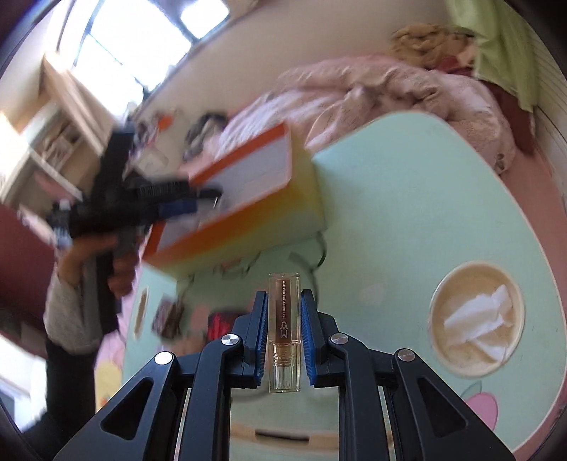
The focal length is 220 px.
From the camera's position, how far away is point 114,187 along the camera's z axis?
0.143m

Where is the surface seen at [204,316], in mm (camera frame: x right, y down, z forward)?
(-93, 88, 234)

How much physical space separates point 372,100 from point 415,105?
0.081 m

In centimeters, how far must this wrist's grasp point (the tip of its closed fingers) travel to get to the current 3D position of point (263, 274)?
9.2

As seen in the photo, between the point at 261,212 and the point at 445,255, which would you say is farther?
the point at 261,212

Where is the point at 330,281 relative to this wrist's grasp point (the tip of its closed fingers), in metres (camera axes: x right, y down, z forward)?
(0.037, -0.003, 0.046)

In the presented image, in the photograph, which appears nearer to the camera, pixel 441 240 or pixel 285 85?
pixel 441 240

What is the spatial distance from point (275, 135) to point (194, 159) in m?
1.299

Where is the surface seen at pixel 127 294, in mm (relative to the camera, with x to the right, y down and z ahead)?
(-154, 52, 169)

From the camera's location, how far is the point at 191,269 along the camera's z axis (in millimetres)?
276

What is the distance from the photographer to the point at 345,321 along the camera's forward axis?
15.1 centimetres

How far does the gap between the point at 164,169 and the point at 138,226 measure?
150.6cm

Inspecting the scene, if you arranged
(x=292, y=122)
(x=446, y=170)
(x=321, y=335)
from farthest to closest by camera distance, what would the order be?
(x=292, y=122) → (x=446, y=170) → (x=321, y=335)

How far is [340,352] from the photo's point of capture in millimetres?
70

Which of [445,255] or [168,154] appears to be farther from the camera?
[168,154]

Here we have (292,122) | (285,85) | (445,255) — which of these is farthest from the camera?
(285,85)

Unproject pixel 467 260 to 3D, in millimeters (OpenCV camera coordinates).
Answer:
(135, 14, 118)

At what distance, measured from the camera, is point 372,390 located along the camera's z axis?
0.049 metres

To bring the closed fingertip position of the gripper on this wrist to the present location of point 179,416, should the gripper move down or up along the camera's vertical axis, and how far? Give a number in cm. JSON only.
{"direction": "down", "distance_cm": 2.4}

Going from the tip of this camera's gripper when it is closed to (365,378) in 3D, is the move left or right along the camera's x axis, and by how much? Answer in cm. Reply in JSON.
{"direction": "right", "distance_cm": 2.4}

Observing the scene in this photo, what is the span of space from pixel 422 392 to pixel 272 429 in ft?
0.460

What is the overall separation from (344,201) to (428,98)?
0.827 ft

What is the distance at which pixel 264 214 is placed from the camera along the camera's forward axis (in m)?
0.180

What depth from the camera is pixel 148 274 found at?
38.1 cm

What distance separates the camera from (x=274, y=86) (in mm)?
1067

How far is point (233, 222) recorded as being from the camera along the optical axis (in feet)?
0.616

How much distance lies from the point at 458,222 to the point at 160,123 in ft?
5.633
